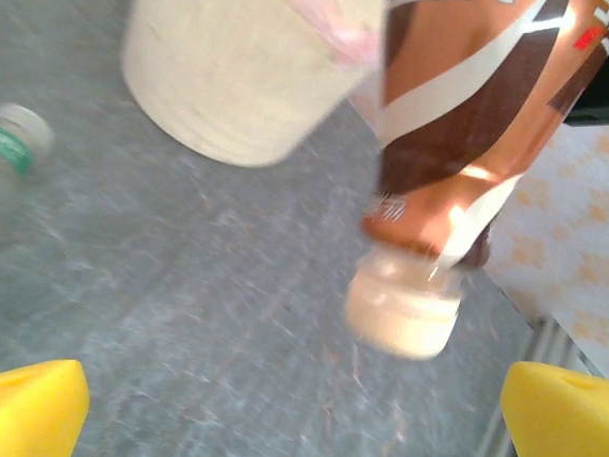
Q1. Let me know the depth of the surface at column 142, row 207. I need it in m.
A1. Around 0.350 meters.

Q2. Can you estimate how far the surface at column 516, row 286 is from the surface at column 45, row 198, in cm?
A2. Around 66.9 centimeters.

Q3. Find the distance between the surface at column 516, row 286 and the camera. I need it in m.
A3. Around 0.686 meters.

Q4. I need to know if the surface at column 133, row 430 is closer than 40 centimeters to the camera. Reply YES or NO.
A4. YES.

